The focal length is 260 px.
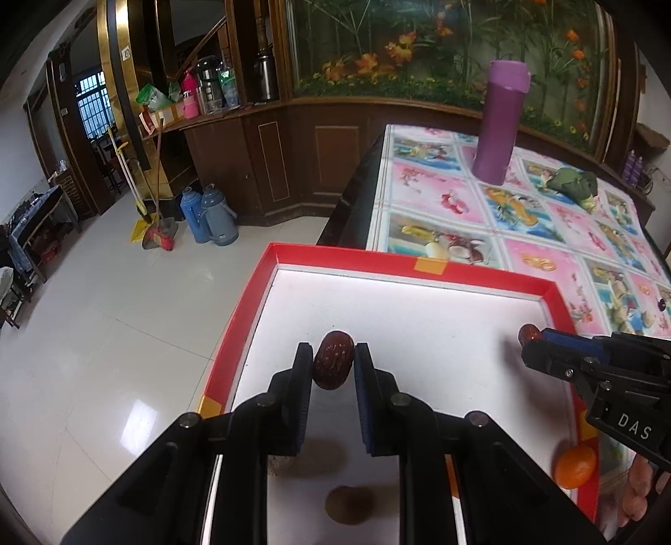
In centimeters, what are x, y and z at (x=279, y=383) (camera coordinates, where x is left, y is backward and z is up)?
(2.0, -9.1, -3.7)

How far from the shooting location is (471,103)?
2.960 feet

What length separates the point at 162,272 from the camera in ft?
4.472

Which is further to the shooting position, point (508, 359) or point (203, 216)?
point (203, 216)

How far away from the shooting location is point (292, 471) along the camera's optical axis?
0.115m

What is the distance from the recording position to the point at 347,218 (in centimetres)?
29.6

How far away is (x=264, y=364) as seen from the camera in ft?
0.524

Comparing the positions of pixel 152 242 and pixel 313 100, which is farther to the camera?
pixel 152 242

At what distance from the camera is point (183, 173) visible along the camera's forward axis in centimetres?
157.7

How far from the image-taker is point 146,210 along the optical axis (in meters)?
1.623

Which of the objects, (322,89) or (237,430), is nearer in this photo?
(237,430)

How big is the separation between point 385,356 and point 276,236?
1.426m

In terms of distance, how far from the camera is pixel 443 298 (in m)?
0.195

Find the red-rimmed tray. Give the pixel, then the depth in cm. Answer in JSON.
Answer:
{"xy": [420, 264], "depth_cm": 19.1}

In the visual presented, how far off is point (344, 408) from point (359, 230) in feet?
0.576

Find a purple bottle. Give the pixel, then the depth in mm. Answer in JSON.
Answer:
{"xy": [499, 122], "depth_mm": 274}

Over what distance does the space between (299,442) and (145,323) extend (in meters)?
1.462

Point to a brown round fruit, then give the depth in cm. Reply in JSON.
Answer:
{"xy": [346, 505], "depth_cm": 8.9}

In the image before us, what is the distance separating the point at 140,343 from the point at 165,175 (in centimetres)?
115.8

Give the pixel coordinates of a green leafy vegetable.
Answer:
(575,185)

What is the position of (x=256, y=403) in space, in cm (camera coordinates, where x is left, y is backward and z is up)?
(2.5, -7.6, -3.9)
